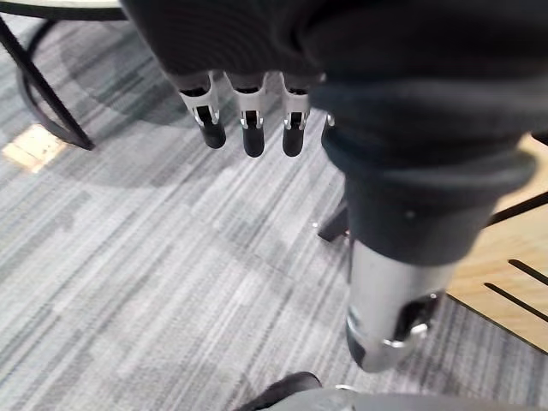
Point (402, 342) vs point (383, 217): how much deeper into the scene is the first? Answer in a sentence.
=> The distance from the camera to point (402, 342) exceeds that to point (383, 217) by 2.3 cm.
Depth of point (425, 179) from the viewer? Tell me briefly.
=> Point (425, 179) appears at a camera distance of 6.6 cm.
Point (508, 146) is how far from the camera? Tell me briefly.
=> The camera depth at point (508, 146) is 6.1 cm.
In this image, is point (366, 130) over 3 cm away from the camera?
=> yes
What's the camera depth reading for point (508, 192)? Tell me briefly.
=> The distance from the camera to point (508, 192) is 6.3 cm.
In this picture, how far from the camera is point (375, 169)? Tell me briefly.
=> Point (375, 169) lies at roughly 6.7 cm from the camera.
